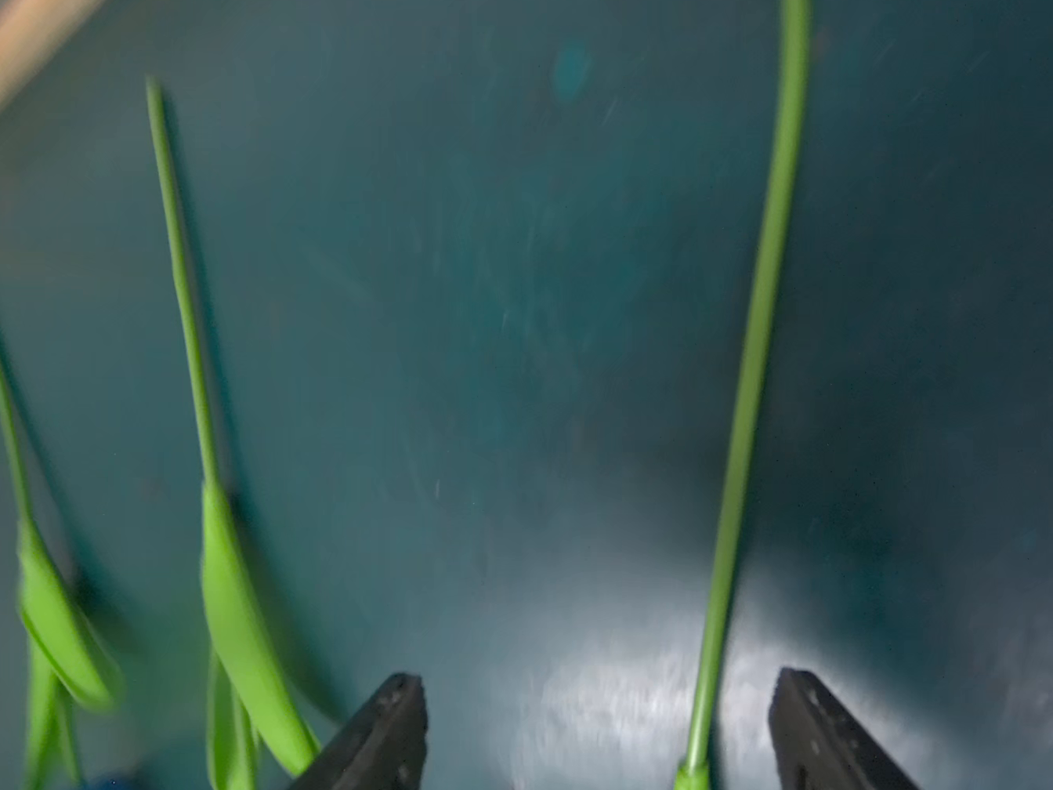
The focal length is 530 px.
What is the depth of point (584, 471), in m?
0.150
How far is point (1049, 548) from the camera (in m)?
0.107
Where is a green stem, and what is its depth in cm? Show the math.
Location: (157, 96)
Edges: (152, 79), (213, 483)
Size in pixels = √((213 − 152)² + (483 − 79)²) = 409 px
Real size ≈ 17.0 cm
Depth = focal length × real size ÷ size in pixels = 530 × 17.0 ÷ 409 = 22.0 cm
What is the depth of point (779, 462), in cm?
12.8
